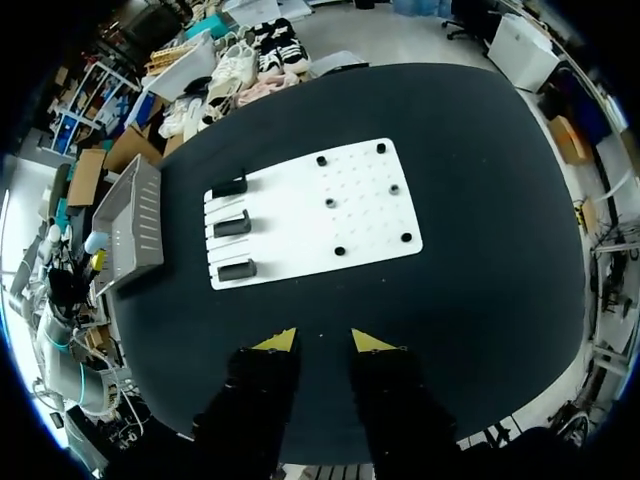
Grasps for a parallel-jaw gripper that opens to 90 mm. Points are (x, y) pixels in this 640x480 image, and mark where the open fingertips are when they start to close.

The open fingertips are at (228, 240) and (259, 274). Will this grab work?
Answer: No

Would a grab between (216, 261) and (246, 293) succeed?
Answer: Yes

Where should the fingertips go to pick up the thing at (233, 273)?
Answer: [[239, 255], [244, 286]]

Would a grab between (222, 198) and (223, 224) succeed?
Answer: No

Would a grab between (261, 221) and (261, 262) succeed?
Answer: No

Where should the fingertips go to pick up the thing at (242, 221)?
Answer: [[237, 214], [241, 242]]

